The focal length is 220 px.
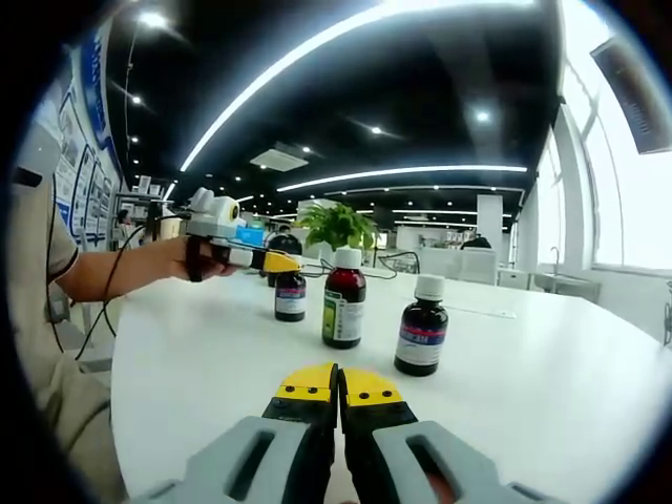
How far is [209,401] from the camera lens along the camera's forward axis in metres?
0.12

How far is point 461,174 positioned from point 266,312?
15.605 feet

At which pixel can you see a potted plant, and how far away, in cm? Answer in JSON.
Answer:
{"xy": [336, 223], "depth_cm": 96.5}

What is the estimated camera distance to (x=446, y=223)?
195.37 inches

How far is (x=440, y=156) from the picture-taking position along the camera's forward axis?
3.39m

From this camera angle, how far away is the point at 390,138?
3.14m

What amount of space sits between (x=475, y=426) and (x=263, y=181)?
5962 mm

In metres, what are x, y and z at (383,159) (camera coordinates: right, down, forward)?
(0.695, -1.873, 3.824)

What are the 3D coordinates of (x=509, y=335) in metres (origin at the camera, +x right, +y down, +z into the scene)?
(0.271, 0.127, 0.280)

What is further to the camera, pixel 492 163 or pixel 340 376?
pixel 492 163

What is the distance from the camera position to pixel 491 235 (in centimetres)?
440.2

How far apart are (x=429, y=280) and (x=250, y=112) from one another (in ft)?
12.01

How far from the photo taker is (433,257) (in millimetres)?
1290

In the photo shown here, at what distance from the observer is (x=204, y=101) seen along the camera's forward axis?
2120 mm

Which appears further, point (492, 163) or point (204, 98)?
point (492, 163)

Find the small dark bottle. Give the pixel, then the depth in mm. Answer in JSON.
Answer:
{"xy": [290, 299], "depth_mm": 310}

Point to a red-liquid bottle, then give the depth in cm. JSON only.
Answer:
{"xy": [344, 302], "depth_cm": 23.8}

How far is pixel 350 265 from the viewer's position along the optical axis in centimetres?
24.6

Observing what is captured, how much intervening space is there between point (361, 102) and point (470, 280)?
2606 millimetres

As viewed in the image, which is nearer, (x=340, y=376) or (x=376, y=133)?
(x=340, y=376)

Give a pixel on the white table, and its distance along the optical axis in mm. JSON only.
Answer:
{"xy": [210, 368], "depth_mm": 162}
